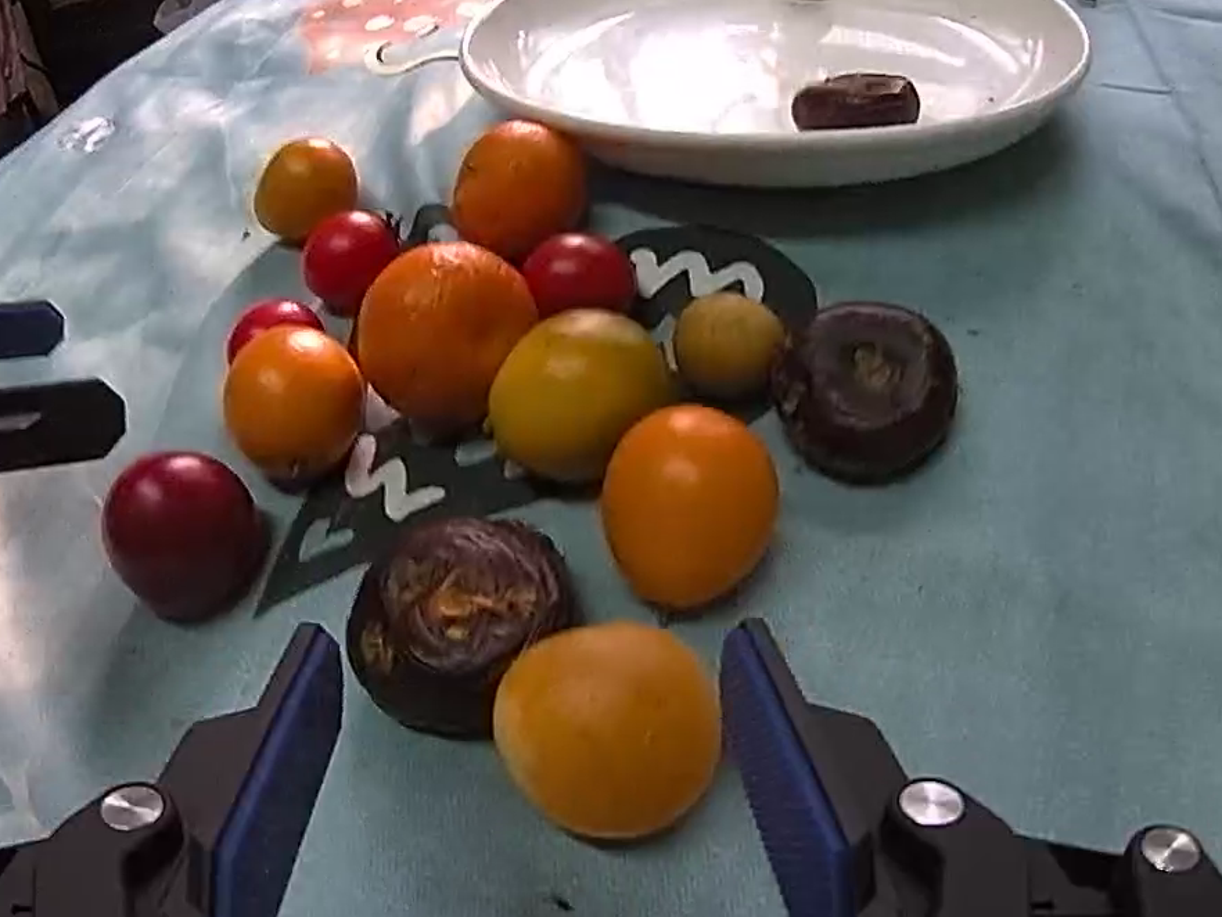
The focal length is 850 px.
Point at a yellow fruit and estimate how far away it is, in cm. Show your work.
Position in the image: (574, 387)
Edge pixels: (512, 461), (636, 324)
Span in the image = √((636 - 512)² + (461 - 324)²) = 185 px
Real span ≈ 4.1 cm
Distance from the camera = focal length × real span / span in the image = 850 × 4.1 / 185 = 18.8 cm
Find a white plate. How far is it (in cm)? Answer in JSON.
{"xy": [674, 54], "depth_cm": 34.8}
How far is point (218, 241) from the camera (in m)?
0.325
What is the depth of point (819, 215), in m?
0.257
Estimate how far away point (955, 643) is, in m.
0.150
